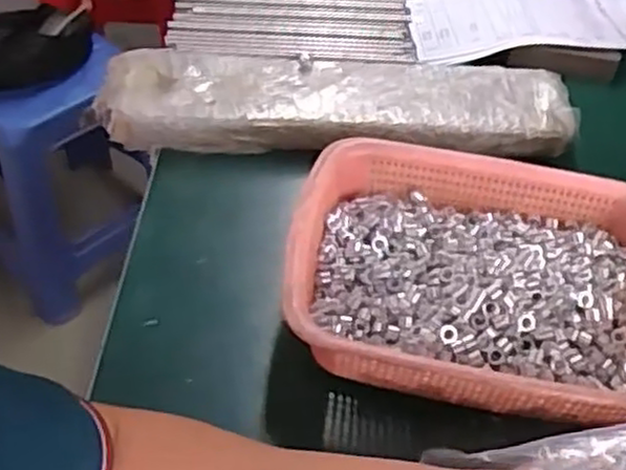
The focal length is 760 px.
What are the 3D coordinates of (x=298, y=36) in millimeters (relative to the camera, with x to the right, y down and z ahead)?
(-15, -203, 775)

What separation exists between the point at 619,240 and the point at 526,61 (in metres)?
0.273

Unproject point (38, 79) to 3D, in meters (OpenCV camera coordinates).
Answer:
(-0.435, -0.246, 1.205)

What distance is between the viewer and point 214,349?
1.846 feet

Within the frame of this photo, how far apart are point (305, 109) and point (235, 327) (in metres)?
0.234

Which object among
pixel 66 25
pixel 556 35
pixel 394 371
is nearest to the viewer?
pixel 394 371

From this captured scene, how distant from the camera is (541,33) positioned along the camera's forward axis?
0.822 m

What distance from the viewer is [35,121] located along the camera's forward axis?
46.62 inches

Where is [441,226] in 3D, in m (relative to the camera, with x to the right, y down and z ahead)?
(0.105, -0.007, 0.615)

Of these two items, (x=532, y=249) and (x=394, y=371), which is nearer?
(x=394, y=371)

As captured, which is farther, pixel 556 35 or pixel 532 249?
pixel 556 35

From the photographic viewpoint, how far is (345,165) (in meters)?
0.620

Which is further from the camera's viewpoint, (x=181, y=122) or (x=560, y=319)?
(x=181, y=122)

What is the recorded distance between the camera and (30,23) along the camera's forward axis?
1233mm

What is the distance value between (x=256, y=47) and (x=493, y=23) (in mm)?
297

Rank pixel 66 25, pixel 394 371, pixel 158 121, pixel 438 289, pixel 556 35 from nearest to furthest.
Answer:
pixel 394 371 < pixel 438 289 < pixel 158 121 < pixel 556 35 < pixel 66 25

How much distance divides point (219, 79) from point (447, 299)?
0.329 metres

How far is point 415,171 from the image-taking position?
0.629m

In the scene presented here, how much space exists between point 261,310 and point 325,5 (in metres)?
0.366

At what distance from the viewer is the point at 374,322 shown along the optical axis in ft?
1.830

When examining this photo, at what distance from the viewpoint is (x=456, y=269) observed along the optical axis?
57.2 cm

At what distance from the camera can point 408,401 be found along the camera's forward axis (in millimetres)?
544

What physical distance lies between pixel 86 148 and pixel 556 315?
1280 mm
